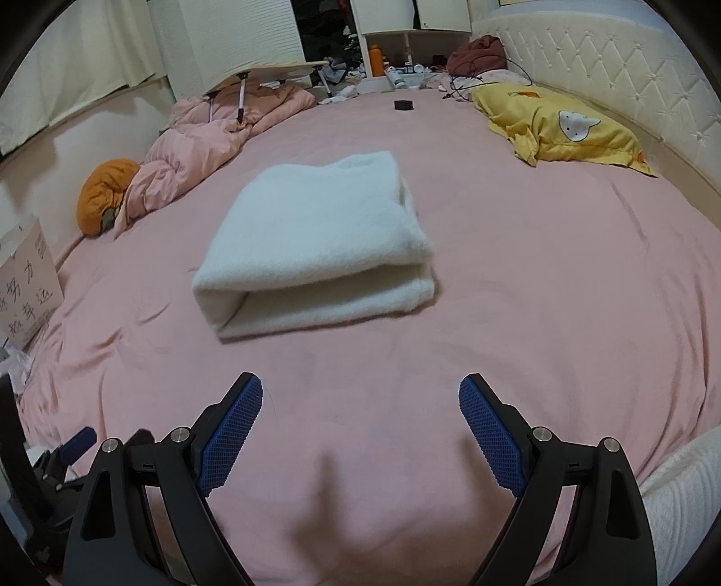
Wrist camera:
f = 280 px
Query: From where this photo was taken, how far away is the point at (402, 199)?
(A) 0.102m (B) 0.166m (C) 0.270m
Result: (C) 0.270m
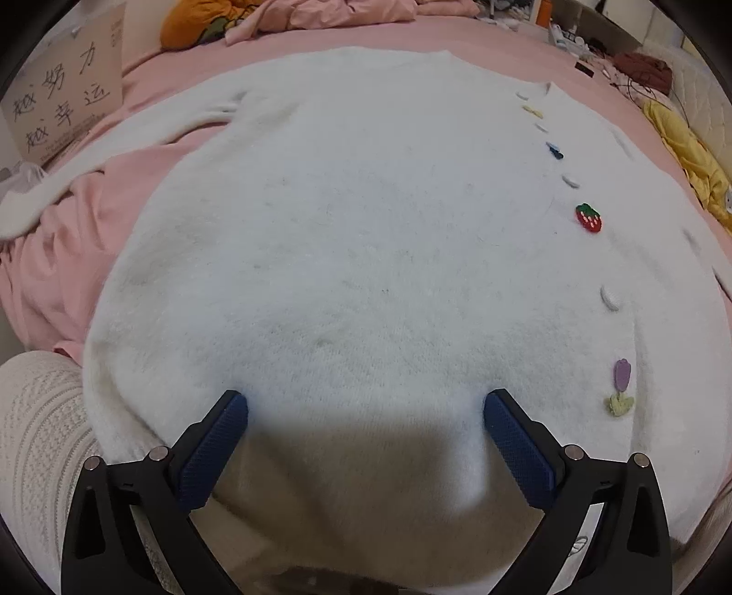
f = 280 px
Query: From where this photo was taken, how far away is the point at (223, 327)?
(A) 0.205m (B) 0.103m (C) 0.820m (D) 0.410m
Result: (B) 0.103m
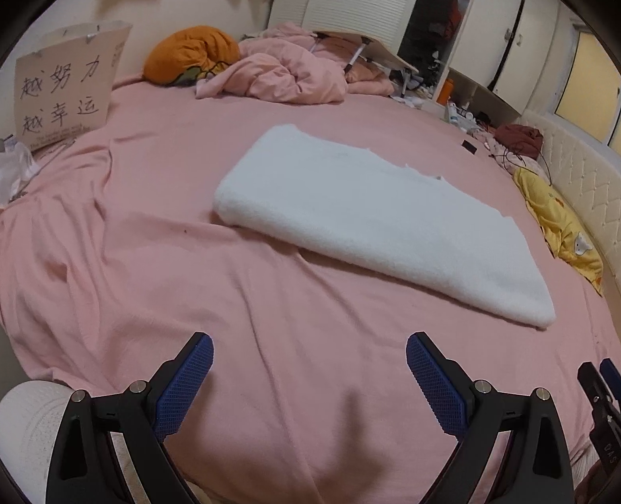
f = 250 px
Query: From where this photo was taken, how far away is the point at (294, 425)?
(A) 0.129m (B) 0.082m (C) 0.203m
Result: (A) 0.129m
